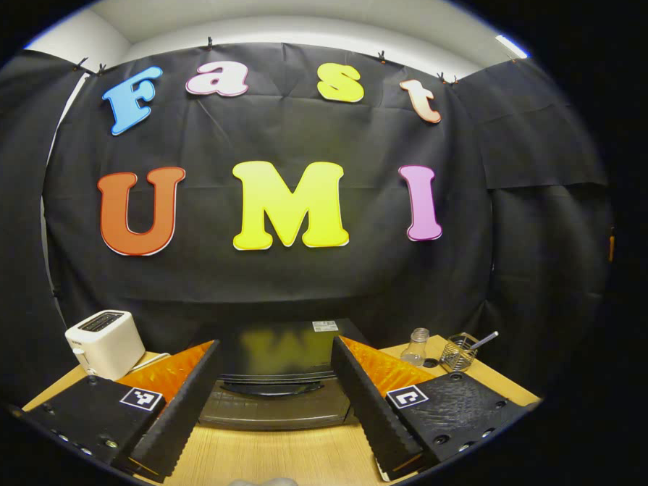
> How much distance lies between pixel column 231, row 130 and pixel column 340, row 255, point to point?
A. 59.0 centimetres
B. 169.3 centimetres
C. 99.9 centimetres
A
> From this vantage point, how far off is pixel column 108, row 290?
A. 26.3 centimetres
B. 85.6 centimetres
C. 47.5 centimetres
C
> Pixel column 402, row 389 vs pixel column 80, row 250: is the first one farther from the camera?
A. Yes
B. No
B
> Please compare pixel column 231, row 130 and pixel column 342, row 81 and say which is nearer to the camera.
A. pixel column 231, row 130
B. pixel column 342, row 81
A
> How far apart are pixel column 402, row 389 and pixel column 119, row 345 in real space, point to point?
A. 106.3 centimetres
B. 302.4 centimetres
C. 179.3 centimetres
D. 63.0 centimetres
D
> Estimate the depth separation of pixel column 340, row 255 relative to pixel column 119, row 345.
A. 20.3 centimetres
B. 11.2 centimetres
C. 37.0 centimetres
C
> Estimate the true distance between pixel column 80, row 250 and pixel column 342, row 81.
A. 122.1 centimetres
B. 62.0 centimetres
A
